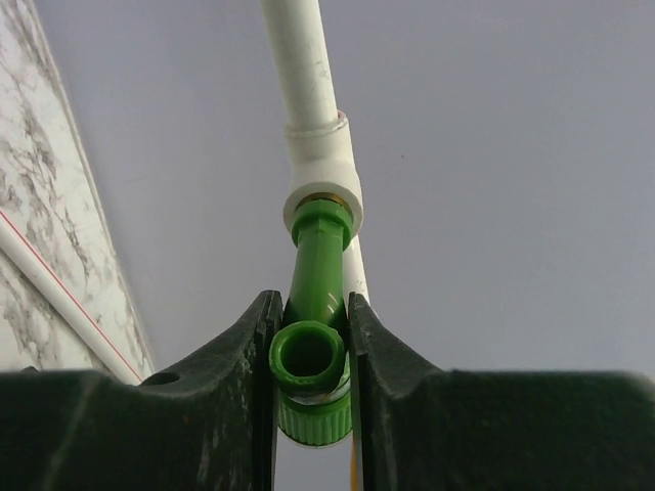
Q1. Which is at less depth: the spot at pixel <148, 27> or the spot at pixel <345, 224>?
A1. The spot at pixel <345, 224>

Q2. Camera-to-spot at pixel <265, 68> range?
A2. 23.8 in

Q3. distance the spot at pixel <148, 27> and the spot at pixel <436, 285>
A3. 23.7 in

Q4. Which of the spot at pixel <550, 471> and the spot at pixel <436, 285> is the camera farther from?
A4. The spot at pixel <436, 285>

Q5. What's the distance from my viewpoint to the spot at pixel <421, 238>?
A5. 25.6 in

Q6. camera to the spot at pixel <435, 347> distance pls
A6. 27.4 in

